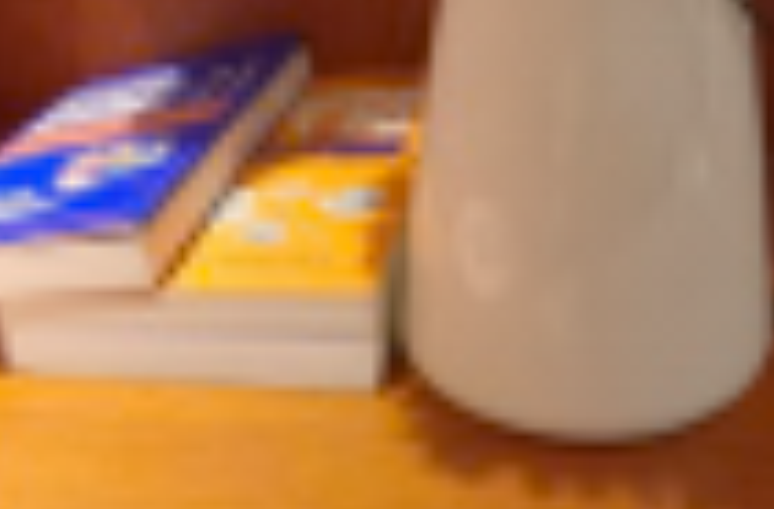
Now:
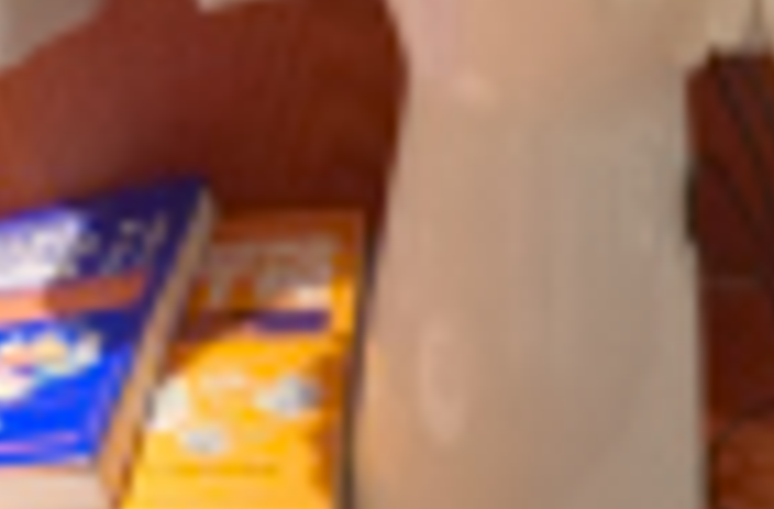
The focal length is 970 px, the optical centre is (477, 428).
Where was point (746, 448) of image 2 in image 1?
out of view
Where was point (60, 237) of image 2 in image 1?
[155, 82]
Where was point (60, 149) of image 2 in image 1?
[166, 9]
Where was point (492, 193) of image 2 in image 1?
out of view
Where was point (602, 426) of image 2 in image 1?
[648, 185]
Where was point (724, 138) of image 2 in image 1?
out of view
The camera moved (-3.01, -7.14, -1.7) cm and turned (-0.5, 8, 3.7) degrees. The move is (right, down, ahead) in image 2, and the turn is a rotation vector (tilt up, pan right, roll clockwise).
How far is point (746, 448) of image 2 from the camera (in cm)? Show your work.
In image 1: out of view, so can't triangulate
Estimated depth: about 40.3 cm
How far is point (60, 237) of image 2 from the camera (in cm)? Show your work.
In image 1: (155, 82)
Lens distortion: too large to triangulate
Estimated depth: about 43.0 cm
